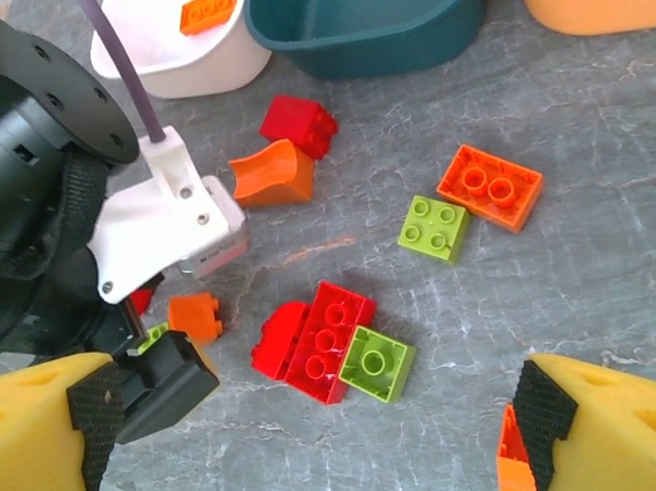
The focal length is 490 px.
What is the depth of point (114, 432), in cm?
9.2
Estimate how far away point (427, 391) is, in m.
0.273
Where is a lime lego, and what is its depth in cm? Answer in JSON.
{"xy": [377, 363], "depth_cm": 27.7}
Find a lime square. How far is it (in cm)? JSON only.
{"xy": [434, 227], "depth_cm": 28.2}
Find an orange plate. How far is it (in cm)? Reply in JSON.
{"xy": [490, 186], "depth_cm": 27.0}
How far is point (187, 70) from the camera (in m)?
0.367
